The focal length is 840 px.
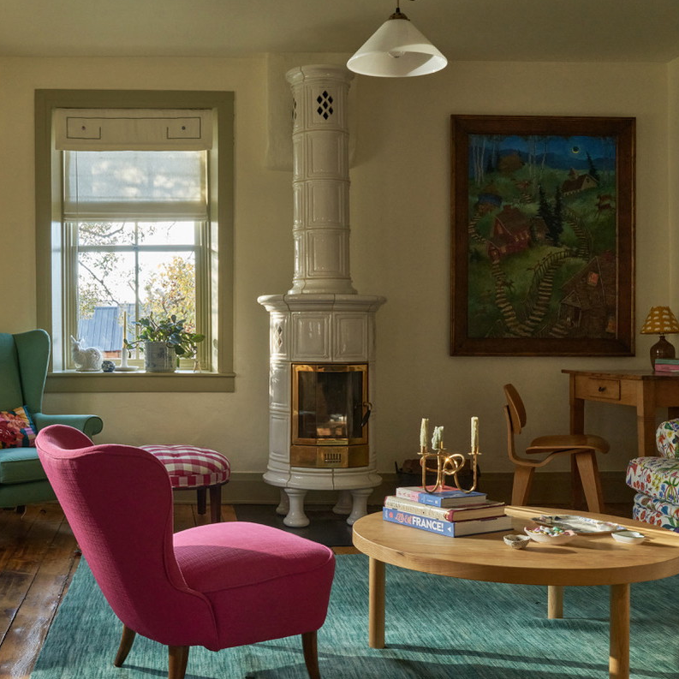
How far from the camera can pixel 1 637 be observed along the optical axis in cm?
282

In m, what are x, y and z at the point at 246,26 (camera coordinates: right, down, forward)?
(-0.52, -1.74, 4.69)

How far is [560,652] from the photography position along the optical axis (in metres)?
2.68

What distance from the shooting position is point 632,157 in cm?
531

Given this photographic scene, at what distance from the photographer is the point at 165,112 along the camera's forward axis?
5192 millimetres

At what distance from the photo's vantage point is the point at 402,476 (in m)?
4.88

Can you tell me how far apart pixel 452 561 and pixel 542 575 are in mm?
239

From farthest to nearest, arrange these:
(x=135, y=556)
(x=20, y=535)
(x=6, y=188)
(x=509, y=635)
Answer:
(x=6, y=188)
(x=20, y=535)
(x=509, y=635)
(x=135, y=556)

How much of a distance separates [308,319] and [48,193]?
1873mm

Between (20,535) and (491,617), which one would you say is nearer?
(491,617)

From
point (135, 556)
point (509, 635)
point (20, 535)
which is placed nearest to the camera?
point (135, 556)

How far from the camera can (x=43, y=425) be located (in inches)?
182

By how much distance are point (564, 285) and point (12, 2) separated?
3.53m

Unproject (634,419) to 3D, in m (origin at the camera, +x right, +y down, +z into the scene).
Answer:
(1.88, 0.51, 5.39)

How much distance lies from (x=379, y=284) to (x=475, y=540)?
9.40 ft

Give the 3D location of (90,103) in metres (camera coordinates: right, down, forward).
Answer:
(-1.53, -1.45, 5.14)

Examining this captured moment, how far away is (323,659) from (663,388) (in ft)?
8.11

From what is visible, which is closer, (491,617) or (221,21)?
(491,617)

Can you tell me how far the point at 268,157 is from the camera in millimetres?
5109

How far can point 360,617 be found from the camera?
3.04m

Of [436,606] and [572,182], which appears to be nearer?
[436,606]

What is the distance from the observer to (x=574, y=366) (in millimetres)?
5323

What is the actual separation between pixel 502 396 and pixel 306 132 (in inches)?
79.8
